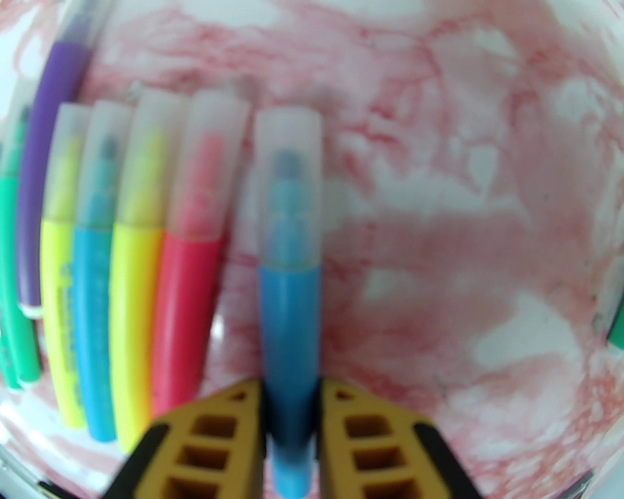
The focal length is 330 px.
Question: Along the approach axis only, how far from the fingertips to the pen caps near 210,160?
Answer: 21 mm.

Question: With depth held fixed, what translation aligns the gripper with the blue pen near 290,312?
Answer: 3 mm left, 36 mm up.

Question: For the gripper to line up with the pen caps near 210,160, what vertical move in the gripper frame is needed?
Answer: 65 mm up.

Question: How far is the pen caps near 210,160 displaced sideways from the gripper fingers?
Answer: 22 mm left.

